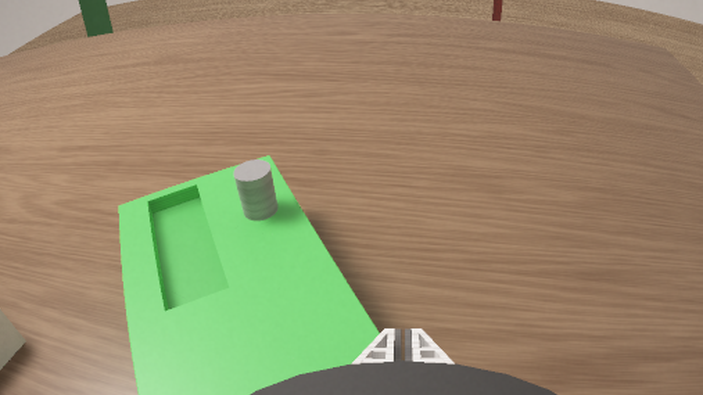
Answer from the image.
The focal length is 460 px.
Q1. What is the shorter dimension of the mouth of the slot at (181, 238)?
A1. about 3.3 cm

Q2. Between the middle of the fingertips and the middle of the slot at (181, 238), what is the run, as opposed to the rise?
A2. about 14.5 cm

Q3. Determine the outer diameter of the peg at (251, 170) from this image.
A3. about 2.0 cm

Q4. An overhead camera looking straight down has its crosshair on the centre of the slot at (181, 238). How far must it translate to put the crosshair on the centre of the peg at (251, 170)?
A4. about 4.7 cm

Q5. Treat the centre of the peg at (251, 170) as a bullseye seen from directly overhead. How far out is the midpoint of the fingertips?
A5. about 13.3 cm

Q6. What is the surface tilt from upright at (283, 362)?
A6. about 90 deg

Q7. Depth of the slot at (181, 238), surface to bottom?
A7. about 1.0 cm

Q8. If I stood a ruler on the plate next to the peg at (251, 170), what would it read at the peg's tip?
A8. about 2.6 cm

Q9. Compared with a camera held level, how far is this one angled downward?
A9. about 37 deg

